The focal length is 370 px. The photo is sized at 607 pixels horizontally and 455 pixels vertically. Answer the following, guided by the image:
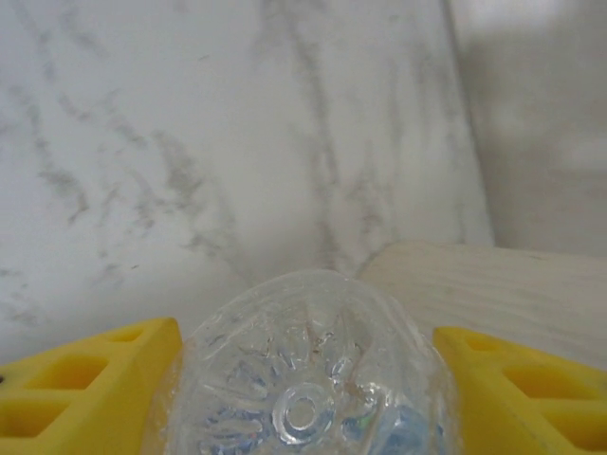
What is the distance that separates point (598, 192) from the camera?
46.7cm

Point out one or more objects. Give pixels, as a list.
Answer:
- clear bottle (303, 389)

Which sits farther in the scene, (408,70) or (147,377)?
(408,70)

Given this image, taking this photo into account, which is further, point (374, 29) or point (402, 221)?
point (402, 221)

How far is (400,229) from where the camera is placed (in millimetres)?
377

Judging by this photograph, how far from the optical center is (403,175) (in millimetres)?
368

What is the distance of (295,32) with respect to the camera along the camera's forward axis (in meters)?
0.248

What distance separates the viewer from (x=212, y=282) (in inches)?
8.98

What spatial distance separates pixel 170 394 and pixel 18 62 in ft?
0.492

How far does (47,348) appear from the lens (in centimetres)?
17.0

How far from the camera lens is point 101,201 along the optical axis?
7.01 inches

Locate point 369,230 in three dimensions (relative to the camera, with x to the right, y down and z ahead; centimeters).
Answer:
(6.1, 0.4, 33.8)

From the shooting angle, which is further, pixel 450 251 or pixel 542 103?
pixel 542 103

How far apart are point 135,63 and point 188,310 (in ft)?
0.445

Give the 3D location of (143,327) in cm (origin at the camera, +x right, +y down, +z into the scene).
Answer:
(-3.7, 2.4, 8.6)

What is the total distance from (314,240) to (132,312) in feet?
0.459

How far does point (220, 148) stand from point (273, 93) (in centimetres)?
5.5

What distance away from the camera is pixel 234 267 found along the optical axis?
0.781 feet
